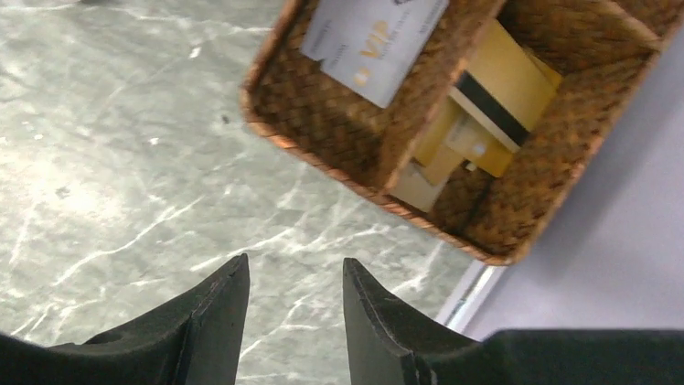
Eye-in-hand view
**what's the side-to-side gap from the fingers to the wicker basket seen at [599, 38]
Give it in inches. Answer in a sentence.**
The left-right offset of the wicker basket seen at [599, 38] with respect to the end effector is 7.1 inches right.

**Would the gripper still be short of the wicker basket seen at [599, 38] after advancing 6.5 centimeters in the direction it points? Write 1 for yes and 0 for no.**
1

